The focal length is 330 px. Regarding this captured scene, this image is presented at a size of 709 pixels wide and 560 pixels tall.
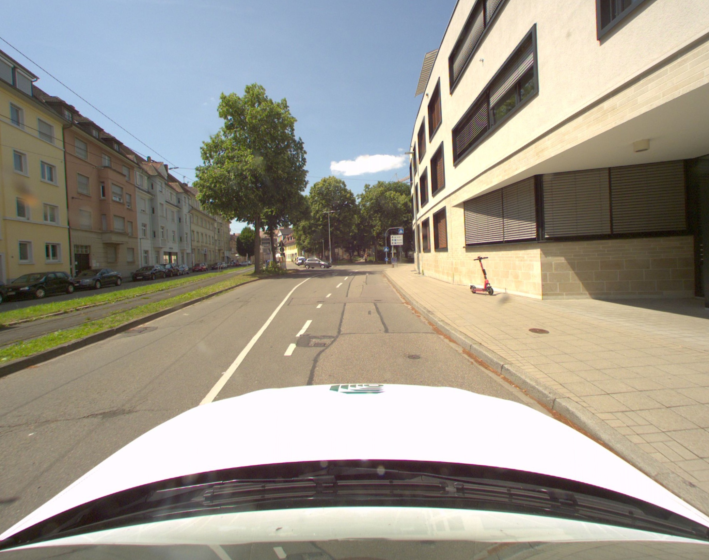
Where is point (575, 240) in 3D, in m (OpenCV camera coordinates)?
(5.78, -1.03, 8.65)

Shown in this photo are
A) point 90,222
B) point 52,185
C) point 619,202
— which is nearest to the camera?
point 619,202

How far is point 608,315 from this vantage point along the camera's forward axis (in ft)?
21.0

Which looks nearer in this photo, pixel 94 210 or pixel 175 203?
pixel 94 210

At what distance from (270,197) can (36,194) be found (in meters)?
16.5

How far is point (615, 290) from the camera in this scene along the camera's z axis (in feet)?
28.0

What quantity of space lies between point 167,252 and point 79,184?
22.3 metres

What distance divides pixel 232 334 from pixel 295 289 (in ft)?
31.5

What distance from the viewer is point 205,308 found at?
1134 cm

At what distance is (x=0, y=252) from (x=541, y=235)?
29814 millimetres

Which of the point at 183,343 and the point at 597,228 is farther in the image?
the point at 597,228

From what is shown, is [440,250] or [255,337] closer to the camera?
[255,337]

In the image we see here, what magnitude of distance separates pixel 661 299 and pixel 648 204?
2.32m

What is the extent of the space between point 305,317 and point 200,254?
68652 mm

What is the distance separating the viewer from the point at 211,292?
50.3 ft

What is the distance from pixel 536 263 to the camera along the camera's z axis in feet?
29.8

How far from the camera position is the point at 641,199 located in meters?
8.22

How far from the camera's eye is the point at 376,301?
38.4 feet

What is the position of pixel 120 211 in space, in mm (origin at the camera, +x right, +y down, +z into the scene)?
(-24533, -7115, 34045)

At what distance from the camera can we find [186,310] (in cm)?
1108

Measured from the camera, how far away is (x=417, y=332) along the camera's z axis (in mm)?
6632

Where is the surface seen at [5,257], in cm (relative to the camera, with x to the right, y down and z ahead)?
(-2240, -146, 2100)

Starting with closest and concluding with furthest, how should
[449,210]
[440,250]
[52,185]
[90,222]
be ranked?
[449,210]
[440,250]
[52,185]
[90,222]
